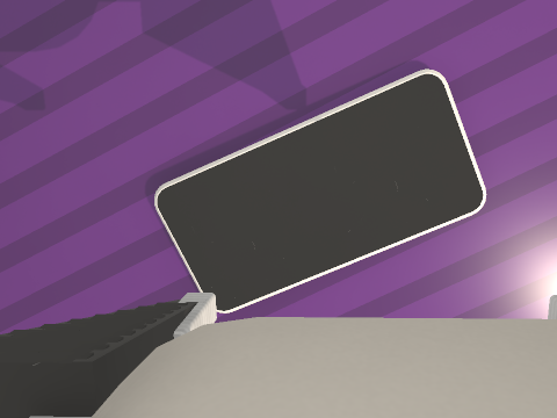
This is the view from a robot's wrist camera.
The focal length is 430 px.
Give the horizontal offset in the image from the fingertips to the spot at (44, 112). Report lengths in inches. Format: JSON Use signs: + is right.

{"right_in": -5.8}

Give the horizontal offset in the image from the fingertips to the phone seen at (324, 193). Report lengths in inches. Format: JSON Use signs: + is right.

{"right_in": -0.8}

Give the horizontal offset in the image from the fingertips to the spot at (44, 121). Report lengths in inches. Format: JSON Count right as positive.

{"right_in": -5.8}

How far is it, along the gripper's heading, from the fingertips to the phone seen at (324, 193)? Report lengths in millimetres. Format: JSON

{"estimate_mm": 82}

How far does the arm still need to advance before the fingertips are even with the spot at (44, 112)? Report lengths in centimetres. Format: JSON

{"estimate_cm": 8.8}

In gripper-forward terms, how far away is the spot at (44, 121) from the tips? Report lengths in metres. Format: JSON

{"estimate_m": 0.089}

